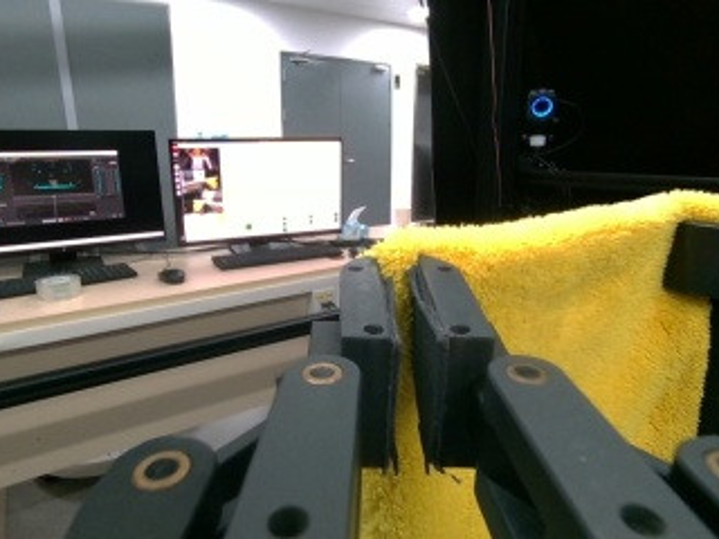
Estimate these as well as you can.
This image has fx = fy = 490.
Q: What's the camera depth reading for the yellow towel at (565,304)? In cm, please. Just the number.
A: 16.9
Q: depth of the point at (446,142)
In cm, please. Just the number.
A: 138.8
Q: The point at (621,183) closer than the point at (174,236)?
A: Yes
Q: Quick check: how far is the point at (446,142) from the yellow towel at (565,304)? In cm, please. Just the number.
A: 128.6
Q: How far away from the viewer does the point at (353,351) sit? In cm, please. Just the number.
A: 7.8
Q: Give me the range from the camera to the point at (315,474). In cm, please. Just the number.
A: 5.0
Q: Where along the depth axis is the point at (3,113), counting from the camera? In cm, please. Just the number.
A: 149.0
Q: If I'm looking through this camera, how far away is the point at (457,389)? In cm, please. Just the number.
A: 7.8
